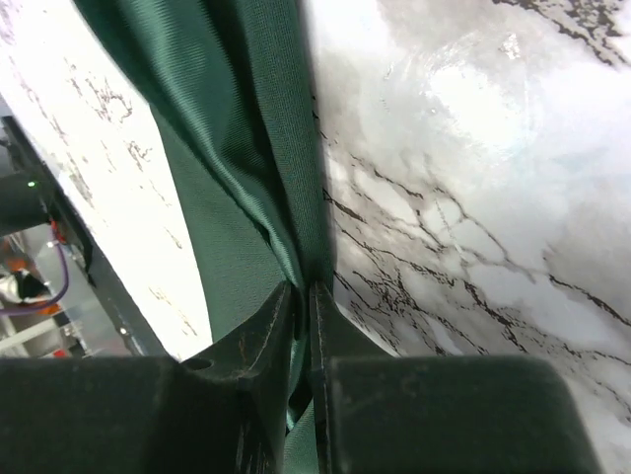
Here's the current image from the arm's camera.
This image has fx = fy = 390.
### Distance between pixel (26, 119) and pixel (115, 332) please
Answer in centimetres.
26.9

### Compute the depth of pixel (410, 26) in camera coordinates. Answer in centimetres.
9.0

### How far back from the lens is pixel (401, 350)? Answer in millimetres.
136

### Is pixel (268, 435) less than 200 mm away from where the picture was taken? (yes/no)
yes

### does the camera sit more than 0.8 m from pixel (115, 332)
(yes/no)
no

